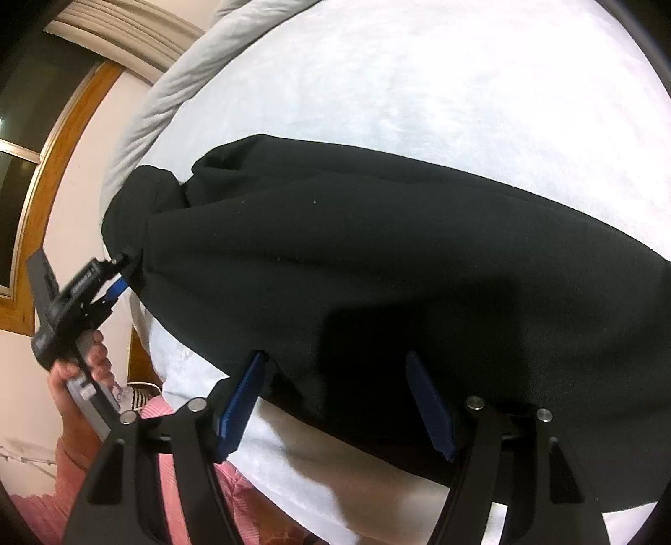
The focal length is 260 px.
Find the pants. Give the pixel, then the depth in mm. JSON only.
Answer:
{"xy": [378, 260], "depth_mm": 125}

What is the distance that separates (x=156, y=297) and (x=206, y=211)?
0.384 feet

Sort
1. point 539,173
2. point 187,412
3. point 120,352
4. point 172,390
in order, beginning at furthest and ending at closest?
point 120,352 → point 172,390 → point 539,173 → point 187,412

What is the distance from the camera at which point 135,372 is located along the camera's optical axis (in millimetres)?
1180

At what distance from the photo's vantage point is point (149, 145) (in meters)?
0.481

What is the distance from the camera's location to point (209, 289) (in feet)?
0.593

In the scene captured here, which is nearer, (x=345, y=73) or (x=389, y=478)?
(x=389, y=478)

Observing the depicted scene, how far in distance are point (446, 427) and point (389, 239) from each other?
3.38 inches

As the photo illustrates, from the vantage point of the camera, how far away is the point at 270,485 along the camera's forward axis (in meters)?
0.148

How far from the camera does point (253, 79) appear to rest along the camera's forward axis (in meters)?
0.305

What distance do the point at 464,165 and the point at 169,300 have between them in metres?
0.261

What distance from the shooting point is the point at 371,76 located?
182 mm

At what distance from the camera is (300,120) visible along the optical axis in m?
0.211

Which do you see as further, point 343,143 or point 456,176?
point 343,143

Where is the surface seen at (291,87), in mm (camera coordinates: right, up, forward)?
(-53, 241, 239)

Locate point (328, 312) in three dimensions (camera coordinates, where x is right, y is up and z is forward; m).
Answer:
(-0.003, -0.013, 0.138)

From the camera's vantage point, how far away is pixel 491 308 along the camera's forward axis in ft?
0.341

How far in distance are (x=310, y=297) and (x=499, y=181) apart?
0.128 meters
